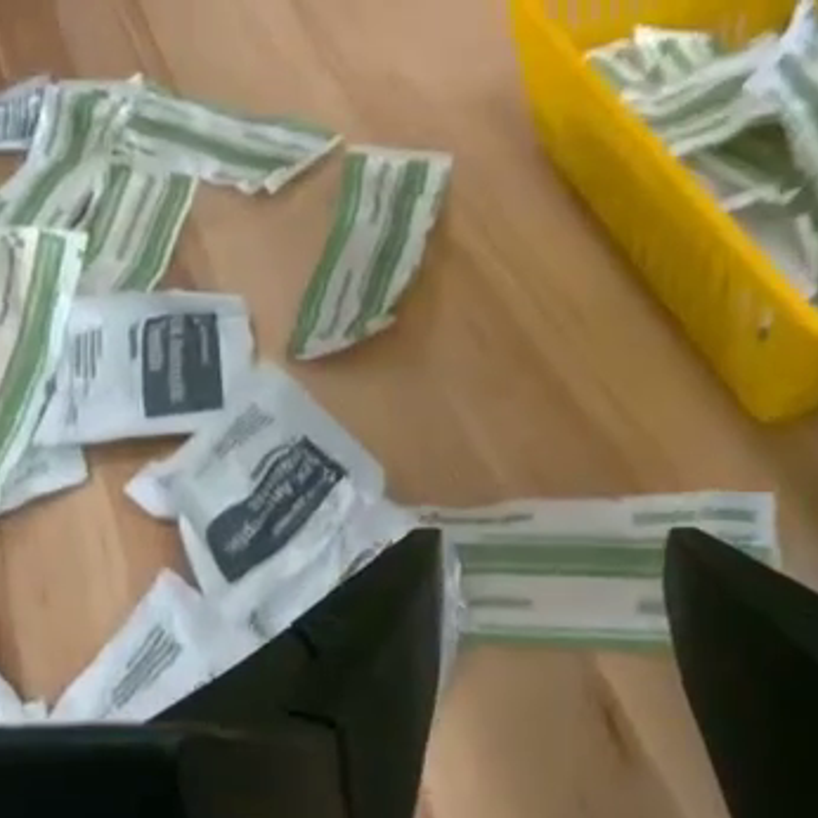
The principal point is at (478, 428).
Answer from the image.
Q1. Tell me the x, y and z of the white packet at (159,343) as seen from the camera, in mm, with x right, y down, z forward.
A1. (-91, -22, 209)

